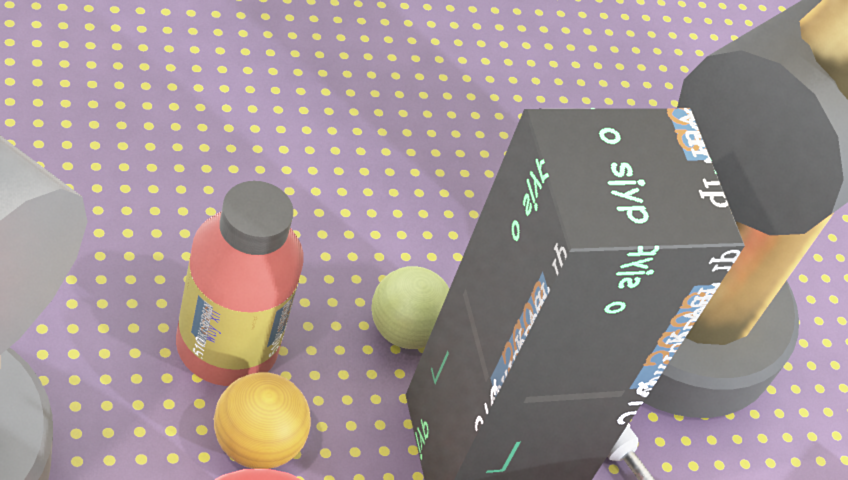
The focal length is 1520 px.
closest to cam between the ball at 262,420 and the spot at 65,139? the ball at 262,420
closest to cam between the spot at 708,6 and the bottle at 240,285? the bottle at 240,285
closest to cam between the spot at 487,319 and the spot at 55,254? the spot at 55,254
closest to cam between the box at 571,294 and the spot at 507,449? the box at 571,294
